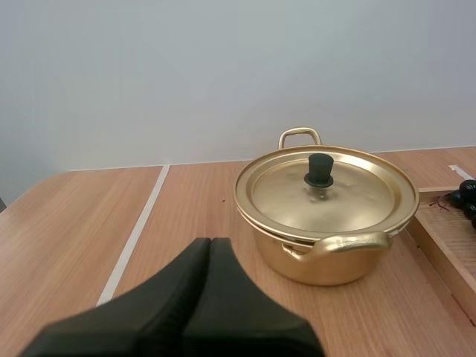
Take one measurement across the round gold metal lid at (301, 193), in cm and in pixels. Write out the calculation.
True size ~ 16.6 cm
Endpoints: (236, 199), (413, 184)
Apparent size = sqrt((413 - 236)**2 + (199 - 184)**2) = 178 px
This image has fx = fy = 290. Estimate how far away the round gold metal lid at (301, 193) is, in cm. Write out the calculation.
Depth = focal length * true size / apparent size = 290 * 16.6 / 178 = 27.0 cm
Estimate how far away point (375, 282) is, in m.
0.267
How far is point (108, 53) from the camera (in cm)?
41.1
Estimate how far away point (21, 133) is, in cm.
47.7
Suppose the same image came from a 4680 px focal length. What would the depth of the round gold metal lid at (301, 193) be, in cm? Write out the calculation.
Depth = focal length * true size / apparent size = 4680 * 16.6 / 178 = 436.4 cm
